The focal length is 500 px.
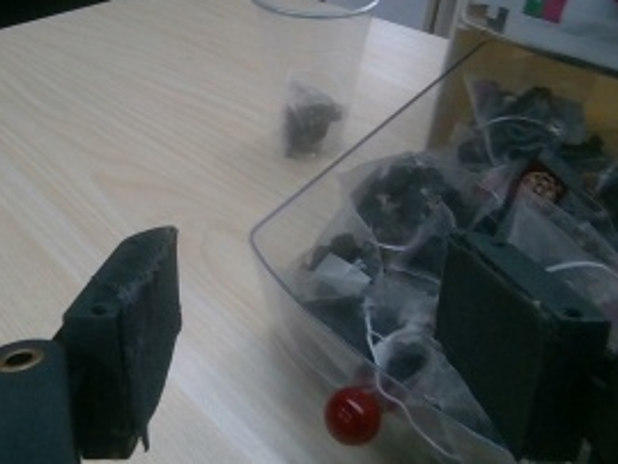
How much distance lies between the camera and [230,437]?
0.595ft

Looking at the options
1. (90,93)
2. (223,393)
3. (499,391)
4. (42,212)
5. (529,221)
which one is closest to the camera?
(499,391)

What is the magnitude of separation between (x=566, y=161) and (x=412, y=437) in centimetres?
13.0

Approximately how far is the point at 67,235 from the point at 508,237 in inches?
8.29

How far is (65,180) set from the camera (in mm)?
288

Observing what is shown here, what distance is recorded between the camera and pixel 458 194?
202mm

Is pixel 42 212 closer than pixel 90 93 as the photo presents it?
Yes

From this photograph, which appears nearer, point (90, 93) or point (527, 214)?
point (527, 214)

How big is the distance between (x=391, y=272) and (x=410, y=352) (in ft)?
0.139

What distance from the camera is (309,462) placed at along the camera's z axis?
6.97 inches

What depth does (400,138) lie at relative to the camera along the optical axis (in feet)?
0.730

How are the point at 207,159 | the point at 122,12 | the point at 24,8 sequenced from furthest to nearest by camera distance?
the point at 24,8 > the point at 122,12 > the point at 207,159

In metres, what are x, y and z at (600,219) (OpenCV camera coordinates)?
(0.109, -0.005, 0.197)

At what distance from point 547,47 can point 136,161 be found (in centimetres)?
23.0

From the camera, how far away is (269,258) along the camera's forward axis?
177 mm

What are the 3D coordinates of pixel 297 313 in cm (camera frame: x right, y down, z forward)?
(-0.4, 2.6, 16.2)

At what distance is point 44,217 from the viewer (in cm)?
26.3

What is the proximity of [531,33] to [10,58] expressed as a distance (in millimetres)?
417

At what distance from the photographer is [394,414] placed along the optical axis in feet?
0.506

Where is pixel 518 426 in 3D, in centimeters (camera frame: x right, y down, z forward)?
(3.1, 2.9, 7.7)

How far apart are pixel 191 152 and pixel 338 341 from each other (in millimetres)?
206

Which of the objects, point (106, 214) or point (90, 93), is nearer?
point (106, 214)

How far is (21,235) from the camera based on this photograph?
0.252 meters
